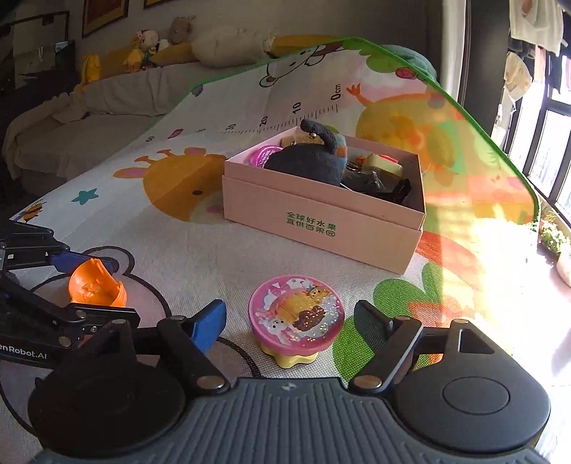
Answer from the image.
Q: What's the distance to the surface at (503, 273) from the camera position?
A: It's 23.5cm away.
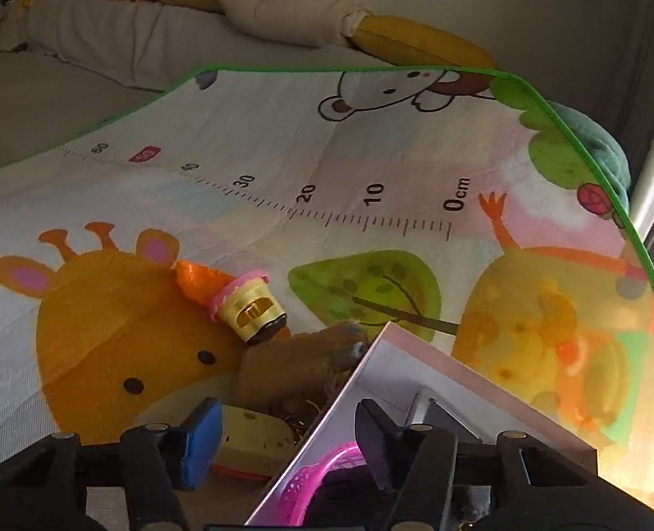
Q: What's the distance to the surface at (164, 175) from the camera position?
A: It's 54.1cm away.
